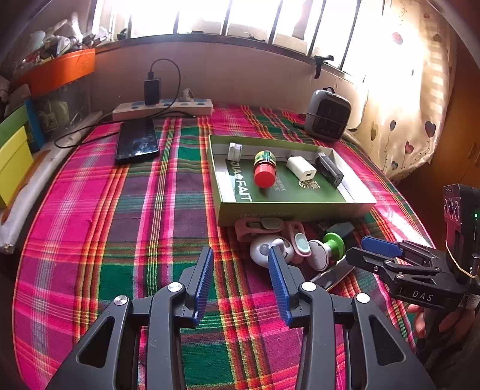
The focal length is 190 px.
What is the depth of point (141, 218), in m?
0.18
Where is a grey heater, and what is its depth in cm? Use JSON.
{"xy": [328, 115], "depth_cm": 39.1}
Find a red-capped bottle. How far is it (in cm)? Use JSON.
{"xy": [265, 169], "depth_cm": 22.8}
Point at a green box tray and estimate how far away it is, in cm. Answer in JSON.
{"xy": [294, 210], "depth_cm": 19.4}
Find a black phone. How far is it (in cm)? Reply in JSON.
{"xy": [137, 142], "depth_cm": 26.9}
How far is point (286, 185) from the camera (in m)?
0.26
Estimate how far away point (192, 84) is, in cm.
44.2
